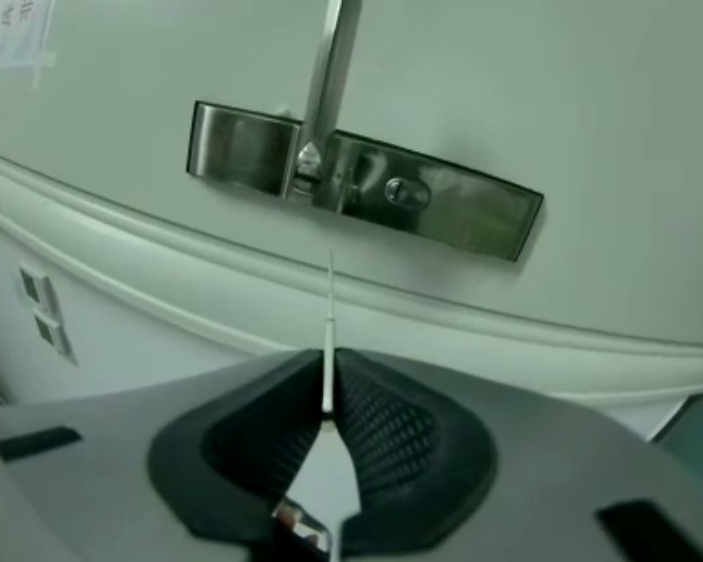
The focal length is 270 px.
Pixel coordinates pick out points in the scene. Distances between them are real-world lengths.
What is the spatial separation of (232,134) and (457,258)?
23.3 cm

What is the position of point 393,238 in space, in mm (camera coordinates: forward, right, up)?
(249, 39, 38)

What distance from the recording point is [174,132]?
0.203 meters

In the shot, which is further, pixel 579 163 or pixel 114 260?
pixel 114 260

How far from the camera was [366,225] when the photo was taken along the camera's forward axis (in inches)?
9.58

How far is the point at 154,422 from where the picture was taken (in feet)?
0.172

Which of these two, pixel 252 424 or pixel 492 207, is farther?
pixel 492 207

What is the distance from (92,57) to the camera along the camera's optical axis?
0.157 metres

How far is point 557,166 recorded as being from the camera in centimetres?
20.8

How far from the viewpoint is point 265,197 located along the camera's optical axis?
234 mm

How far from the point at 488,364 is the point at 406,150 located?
0.815ft

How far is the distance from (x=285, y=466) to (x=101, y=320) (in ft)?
1.396

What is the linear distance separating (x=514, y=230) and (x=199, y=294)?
1.042 ft

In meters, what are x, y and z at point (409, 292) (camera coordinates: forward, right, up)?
(0.280, 0.059, -0.013)

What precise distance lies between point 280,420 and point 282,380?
1.4cm

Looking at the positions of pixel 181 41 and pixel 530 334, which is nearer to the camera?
pixel 181 41

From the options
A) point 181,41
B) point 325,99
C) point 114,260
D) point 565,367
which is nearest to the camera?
point 325,99

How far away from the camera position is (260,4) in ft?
0.480

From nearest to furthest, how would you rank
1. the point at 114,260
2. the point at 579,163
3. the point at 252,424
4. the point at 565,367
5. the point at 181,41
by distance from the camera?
the point at 252,424 < the point at 181,41 < the point at 579,163 < the point at 114,260 < the point at 565,367

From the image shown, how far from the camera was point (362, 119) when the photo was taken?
0.197 meters

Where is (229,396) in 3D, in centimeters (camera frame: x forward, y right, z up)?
(6.8, -3.1, -3.1)

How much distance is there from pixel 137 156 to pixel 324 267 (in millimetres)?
227

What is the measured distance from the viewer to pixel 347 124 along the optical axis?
19.9cm
